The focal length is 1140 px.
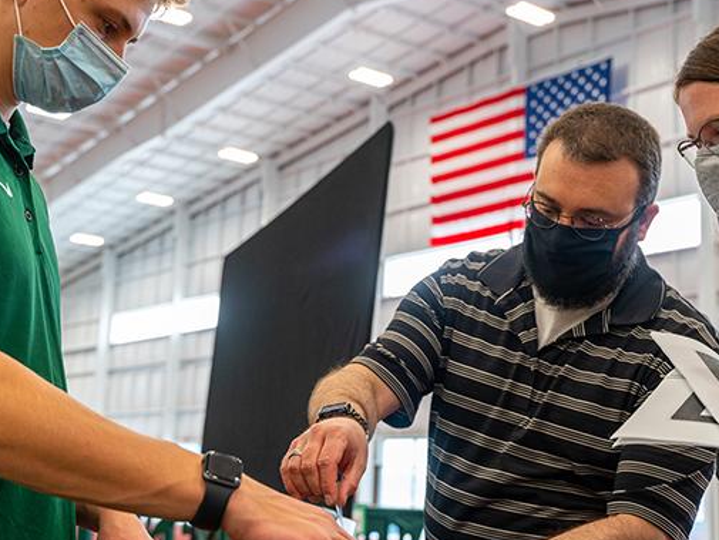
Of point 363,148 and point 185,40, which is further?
point 185,40

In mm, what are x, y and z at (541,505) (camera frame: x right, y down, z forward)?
(336, 433, 2092)

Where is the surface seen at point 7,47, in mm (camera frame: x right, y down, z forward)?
(-507, -320, 1649)

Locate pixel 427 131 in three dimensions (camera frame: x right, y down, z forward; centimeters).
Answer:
(123, -249, 2045)

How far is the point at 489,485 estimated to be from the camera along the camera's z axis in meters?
2.12

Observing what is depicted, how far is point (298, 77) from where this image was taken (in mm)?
20787

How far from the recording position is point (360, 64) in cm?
2030

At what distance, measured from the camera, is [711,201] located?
5.30 feet

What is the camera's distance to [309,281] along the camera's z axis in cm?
473

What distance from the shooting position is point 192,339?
25.8 metres

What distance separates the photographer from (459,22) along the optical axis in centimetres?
1925

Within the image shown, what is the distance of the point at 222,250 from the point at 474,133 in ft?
29.2

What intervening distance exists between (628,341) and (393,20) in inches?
682

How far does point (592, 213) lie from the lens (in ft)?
7.52

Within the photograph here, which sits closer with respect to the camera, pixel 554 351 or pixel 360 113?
pixel 554 351

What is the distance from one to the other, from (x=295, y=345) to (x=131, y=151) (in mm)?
18004

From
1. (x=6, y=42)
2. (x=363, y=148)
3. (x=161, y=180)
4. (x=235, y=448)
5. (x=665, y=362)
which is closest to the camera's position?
(x=6, y=42)

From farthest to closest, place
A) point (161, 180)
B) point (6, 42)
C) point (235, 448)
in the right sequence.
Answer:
point (161, 180), point (235, 448), point (6, 42)

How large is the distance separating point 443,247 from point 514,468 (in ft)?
54.7

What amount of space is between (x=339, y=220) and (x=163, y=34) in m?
15.4

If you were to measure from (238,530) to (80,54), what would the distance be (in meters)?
0.87

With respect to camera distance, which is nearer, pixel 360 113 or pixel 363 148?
pixel 363 148

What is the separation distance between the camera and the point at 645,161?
7.52ft
